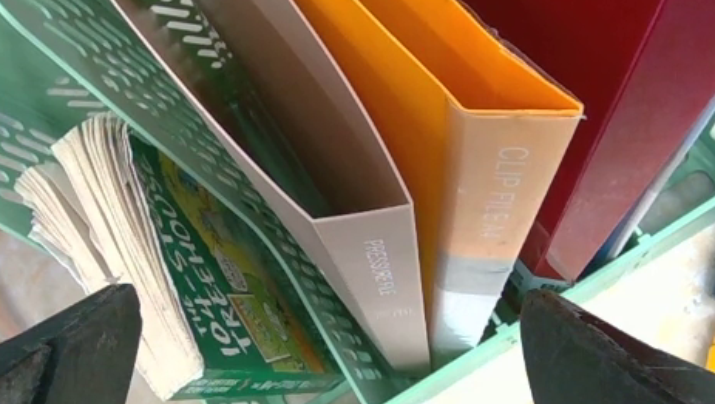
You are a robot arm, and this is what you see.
Of the spot at (x=354, y=42) and the spot at (x=53, y=111), nearest the camera position is the spot at (x=354, y=42).
The estimated distance from the spot at (x=59, y=57) to the spot at (x=680, y=6) is 22 cm.
The spot at (x=59, y=57) appears at a camera distance of 26 cm.
Seen from the camera, the spot at (x=532, y=3) lies at a depth of 18 cm.
The extra depth of the spot at (x=528, y=330) over the spot at (x=54, y=361) is 4 cm.
Along the camera's viewing axis, the spot at (x=680, y=6) is 13 cm out.
The distance separating the spot at (x=532, y=3) and the spot at (x=53, y=111) is roughly 32 cm.
